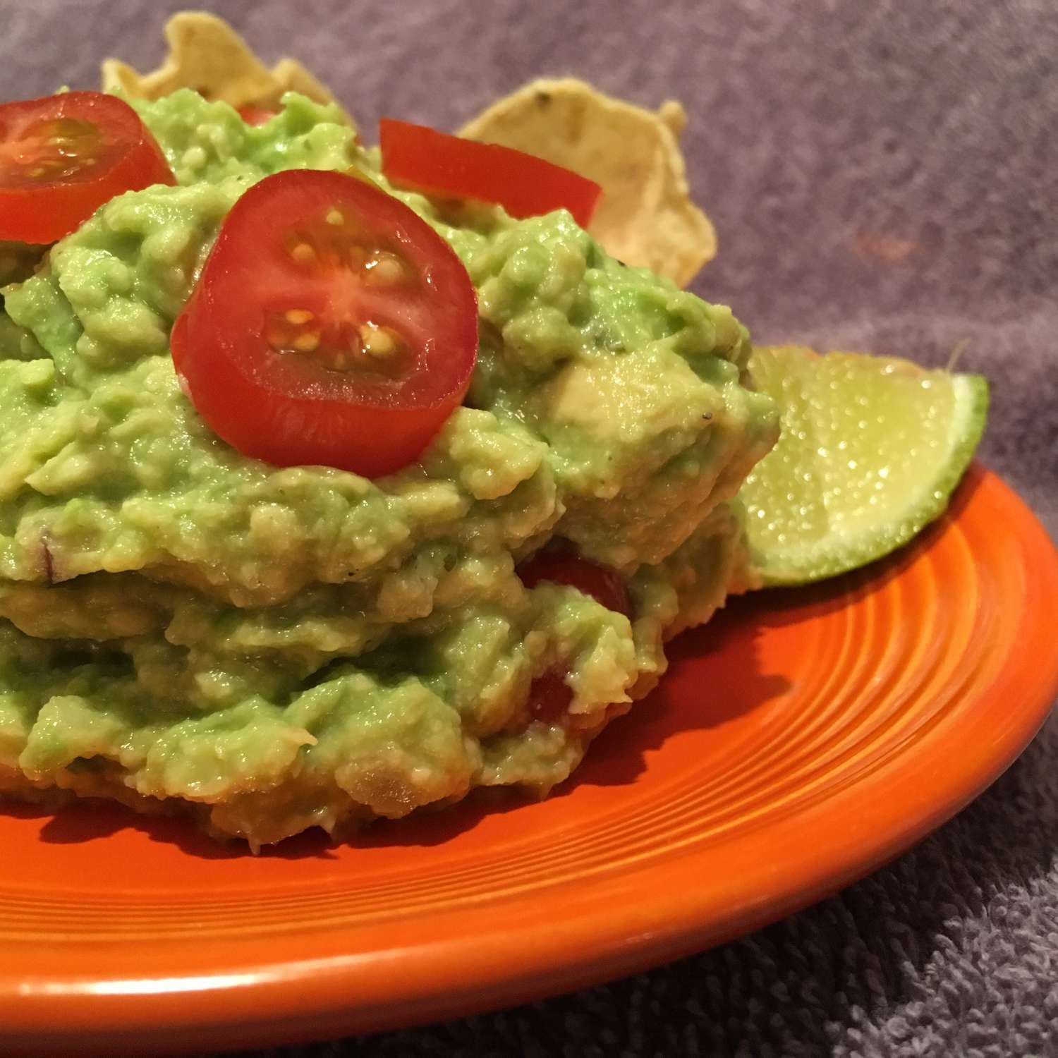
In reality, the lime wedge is 25 millimeters wide.
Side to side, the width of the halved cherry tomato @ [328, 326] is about 25 millimeters.
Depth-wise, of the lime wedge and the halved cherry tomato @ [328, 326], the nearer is the halved cherry tomato.
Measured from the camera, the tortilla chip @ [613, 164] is 206 millimeters away.
